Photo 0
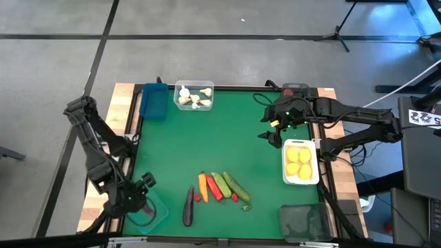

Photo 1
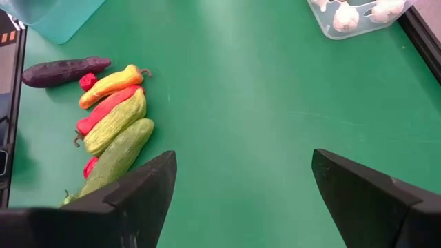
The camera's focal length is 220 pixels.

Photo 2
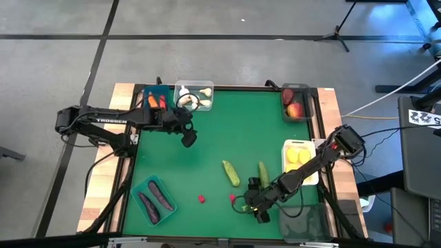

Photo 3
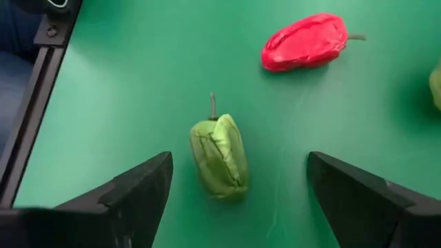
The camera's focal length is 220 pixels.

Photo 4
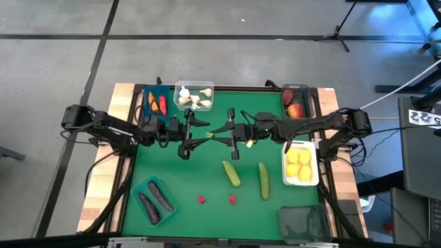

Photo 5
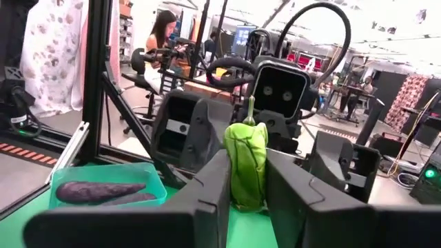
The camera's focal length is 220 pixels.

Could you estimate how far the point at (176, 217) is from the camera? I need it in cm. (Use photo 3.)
12.2
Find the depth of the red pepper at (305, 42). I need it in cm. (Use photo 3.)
10.8
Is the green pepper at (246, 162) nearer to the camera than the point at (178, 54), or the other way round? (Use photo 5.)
green pepper at (246, 162)
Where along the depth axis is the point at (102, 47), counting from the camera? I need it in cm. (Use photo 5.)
50.7
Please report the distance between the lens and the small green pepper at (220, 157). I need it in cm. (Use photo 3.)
9.8
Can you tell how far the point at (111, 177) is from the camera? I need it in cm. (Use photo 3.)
13.4
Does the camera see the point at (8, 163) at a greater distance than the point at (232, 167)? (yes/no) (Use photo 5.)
yes
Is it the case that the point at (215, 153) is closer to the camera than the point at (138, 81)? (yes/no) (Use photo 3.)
yes
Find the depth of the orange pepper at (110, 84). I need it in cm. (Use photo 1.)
38.4
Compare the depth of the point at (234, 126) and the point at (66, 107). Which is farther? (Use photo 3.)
point at (66, 107)
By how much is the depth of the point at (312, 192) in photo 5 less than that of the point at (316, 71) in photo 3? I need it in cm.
6.0
